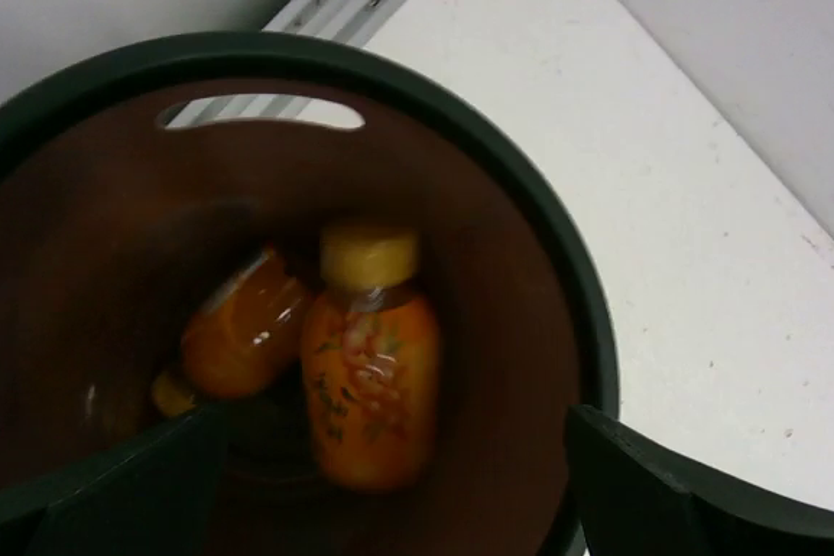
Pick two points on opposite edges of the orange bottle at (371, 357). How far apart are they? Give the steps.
Real size ≈ 5.9 cm
Opposite edges: (302, 357), (438, 357)
Size in pixels = 438 − 302 = 136 px
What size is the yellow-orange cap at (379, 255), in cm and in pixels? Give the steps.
Real size ≈ 4.1 cm
Opposite edges: (321, 255), (418, 255)
Size in pixels = 418 − 321 = 97 px
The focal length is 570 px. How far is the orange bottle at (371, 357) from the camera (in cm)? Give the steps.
Distance = focal length × real size ÷ size in pixels = 570 × 5.9 ÷ 136 = 24.7 cm
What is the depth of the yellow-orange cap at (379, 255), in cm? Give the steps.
Distance = focal length × real size ÷ size in pixels = 570 × 4.1 ÷ 97 = 24.1 cm
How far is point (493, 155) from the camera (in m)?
0.161
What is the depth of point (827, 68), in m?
0.382
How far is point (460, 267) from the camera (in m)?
0.227
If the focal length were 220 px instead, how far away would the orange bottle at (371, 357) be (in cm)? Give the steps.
Distance = focal length × real size ÷ size in pixels = 220 × 5.9 ÷ 136 = 9.5 cm
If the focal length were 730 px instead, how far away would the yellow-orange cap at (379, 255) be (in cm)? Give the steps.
Distance = focal length × real size ÷ size in pixels = 730 × 4.1 ÷ 97 = 30.9 cm
